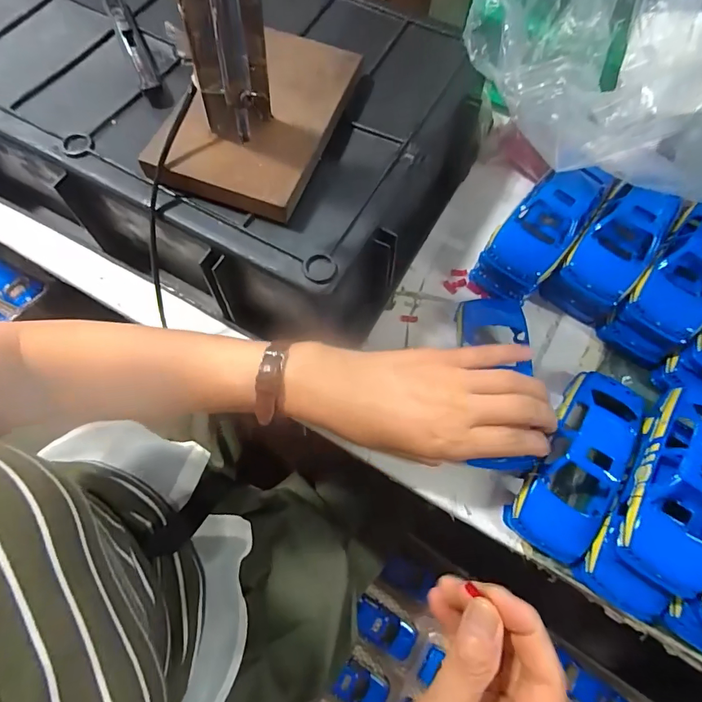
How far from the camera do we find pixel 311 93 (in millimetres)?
299

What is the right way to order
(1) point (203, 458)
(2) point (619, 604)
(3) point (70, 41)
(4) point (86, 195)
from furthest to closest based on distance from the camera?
(1) point (203, 458) > (3) point (70, 41) > (4) point (86, 195) > (2) point (619, 604)

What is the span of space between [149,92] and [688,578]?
1.537ft

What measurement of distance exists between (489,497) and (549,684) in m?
0.132

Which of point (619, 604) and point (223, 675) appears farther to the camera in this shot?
point (223, 675)

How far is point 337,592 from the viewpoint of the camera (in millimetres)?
449

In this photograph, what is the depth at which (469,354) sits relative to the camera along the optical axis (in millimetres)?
272

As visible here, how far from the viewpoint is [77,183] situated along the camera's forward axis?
0.966 feet

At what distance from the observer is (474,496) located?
0.300 meters

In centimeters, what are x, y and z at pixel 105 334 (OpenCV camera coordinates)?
(-16.9, -1.1, 29.2)

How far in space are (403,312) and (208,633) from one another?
1.092ft

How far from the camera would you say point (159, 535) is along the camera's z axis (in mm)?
364

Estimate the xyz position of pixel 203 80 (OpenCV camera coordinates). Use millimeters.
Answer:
(-85, -156, 245)

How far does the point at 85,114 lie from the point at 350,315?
238mm

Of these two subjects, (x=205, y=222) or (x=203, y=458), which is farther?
(x=203, y=458)

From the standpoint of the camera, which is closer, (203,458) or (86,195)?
(86,195)

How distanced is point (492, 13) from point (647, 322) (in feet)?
0.782

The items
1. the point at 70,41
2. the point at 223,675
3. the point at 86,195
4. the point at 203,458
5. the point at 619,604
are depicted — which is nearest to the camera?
the point at 619,604

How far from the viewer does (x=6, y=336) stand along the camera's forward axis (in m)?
0.274

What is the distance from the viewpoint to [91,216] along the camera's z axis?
0.321 m

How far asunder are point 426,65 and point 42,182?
0.320 m

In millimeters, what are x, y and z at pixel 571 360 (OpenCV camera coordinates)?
(177, 7, 341)

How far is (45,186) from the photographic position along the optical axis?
343 millimetres
